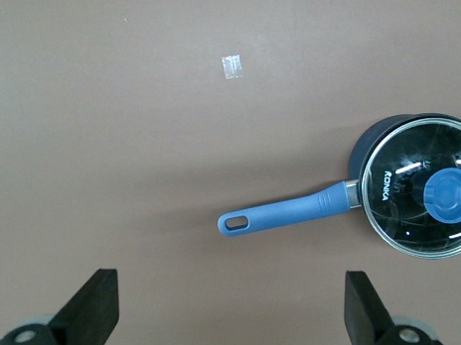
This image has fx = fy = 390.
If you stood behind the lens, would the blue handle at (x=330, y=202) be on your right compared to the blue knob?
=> no
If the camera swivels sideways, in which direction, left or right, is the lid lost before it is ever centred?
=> left
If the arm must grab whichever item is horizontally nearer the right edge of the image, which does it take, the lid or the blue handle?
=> the lid
